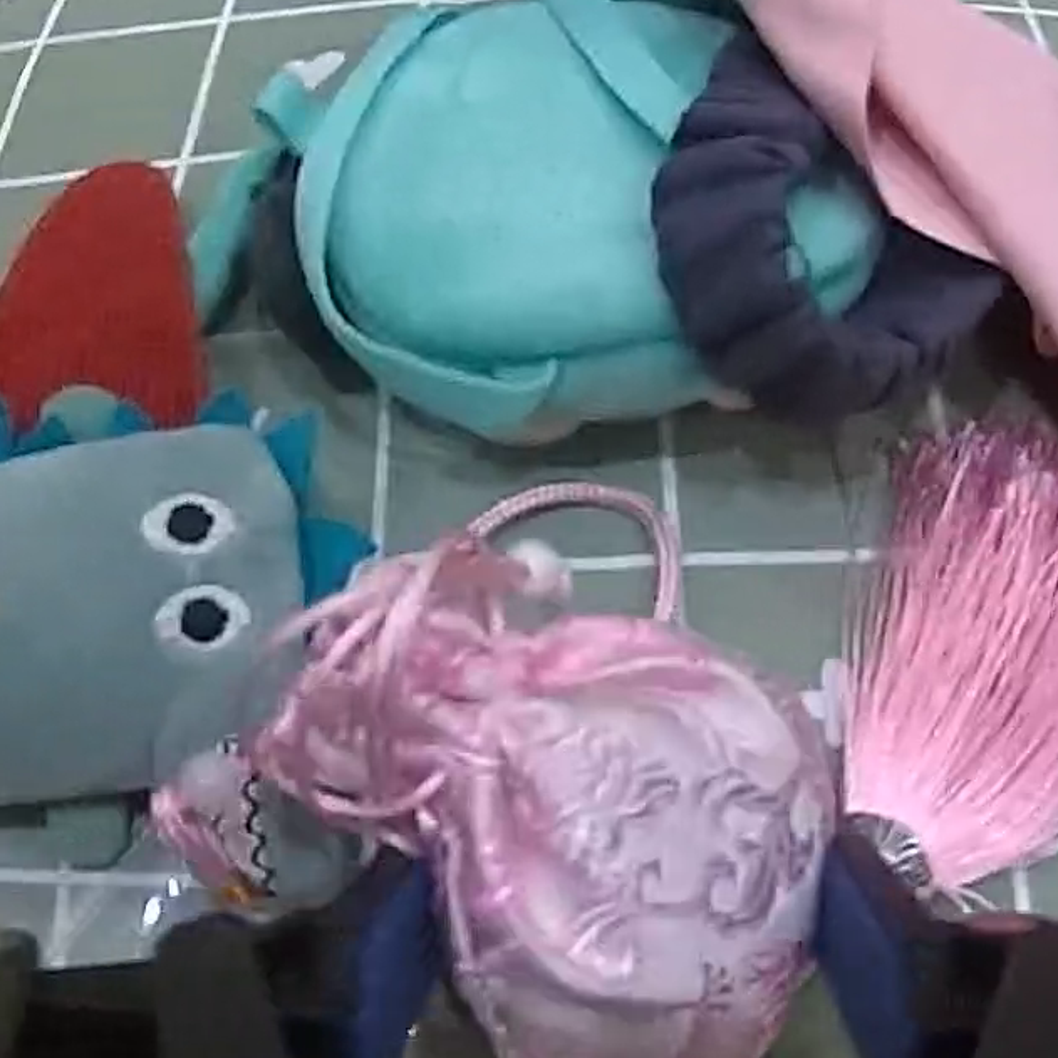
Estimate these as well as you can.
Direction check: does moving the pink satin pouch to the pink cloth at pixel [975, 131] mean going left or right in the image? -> right
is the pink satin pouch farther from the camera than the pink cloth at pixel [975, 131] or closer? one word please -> closer
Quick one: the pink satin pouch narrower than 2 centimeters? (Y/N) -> N
